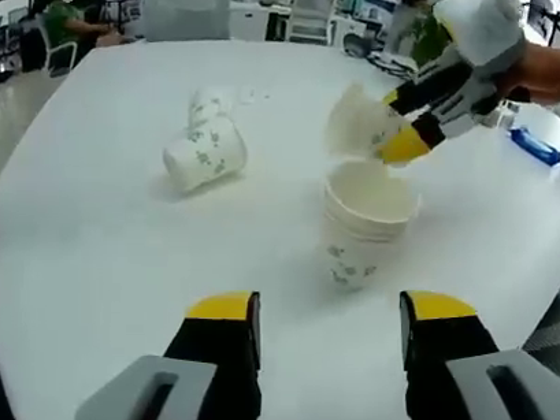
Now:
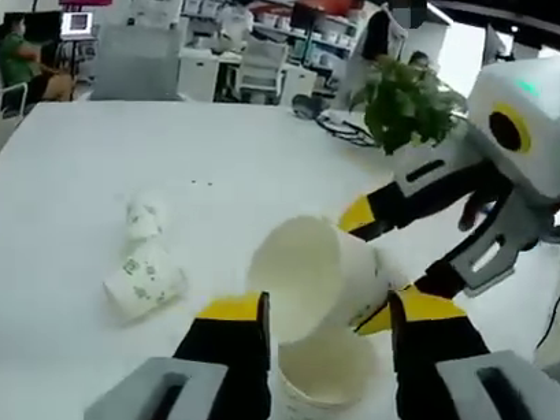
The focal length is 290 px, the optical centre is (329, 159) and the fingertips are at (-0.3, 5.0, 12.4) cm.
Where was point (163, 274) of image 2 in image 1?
[226, 142]
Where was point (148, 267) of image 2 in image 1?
[212, 135]
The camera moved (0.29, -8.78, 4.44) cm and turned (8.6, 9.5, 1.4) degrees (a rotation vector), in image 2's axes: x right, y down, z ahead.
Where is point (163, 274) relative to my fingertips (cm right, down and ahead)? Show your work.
Same point in image 1: (226, 142)
Lens distortion: too large to triangulate
Depth by eye ≈ 24.7 cm
Right of the camera ≈ -17.1 cm
Down from the camera ≈ 11.8 cm
From the fingertips = (right, down, depth) − fingertips = (-17.1, 11.8, 24.7) − (-0.3, 5.0, 12.4) = (-16.8, 6.8, 12.3) cm
Between the fingers? no
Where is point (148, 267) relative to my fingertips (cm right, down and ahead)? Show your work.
Same point in image 1: (212, 135)
Lens distortion: too large to triangulate
Depth by eye ≈ 23.9 cm
Right of the camera ≈ -18.4 cm
Down from the camera ≈ 11.0 cm
From the fingertips = (right, down, depth) − fingertips = (-18.4, 11.0, 23.9) − (-0.3, 5.0, 12.4) = (-18.1, 6.0, 11.5) cm
Between the fingers? no
